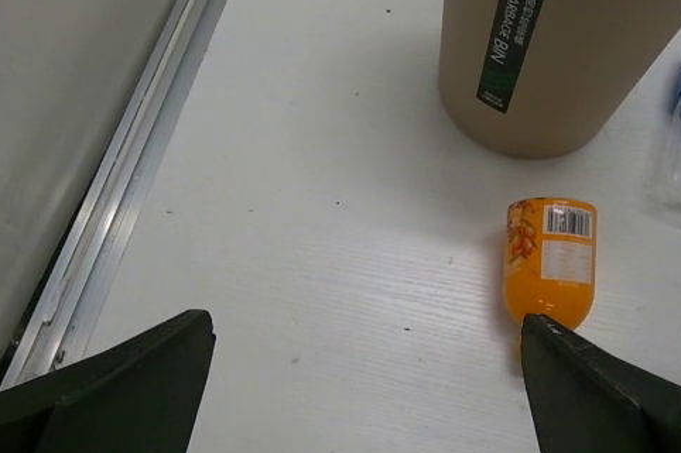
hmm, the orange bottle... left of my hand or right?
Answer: Right.
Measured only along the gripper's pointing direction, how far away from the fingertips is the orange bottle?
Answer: About 161 millimetres.
